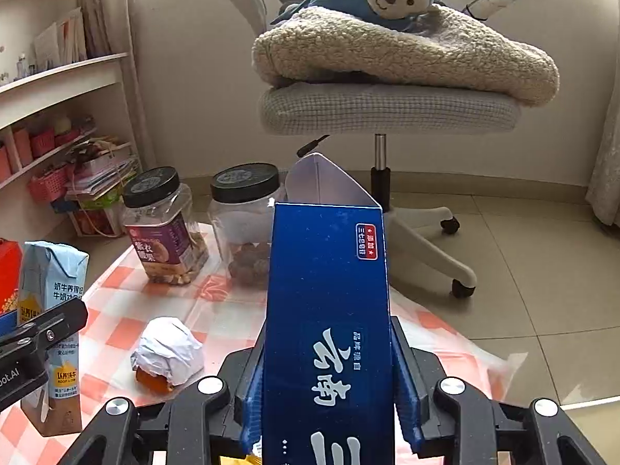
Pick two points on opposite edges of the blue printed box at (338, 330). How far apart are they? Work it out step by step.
Actual size ≈ 3.9 cm
Edge pixels: (265, 330), (390, 330)
Size in pixels = 390 − 265 = 125 px
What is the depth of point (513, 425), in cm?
6.6
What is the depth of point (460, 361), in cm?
33.1
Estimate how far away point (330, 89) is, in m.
0.440
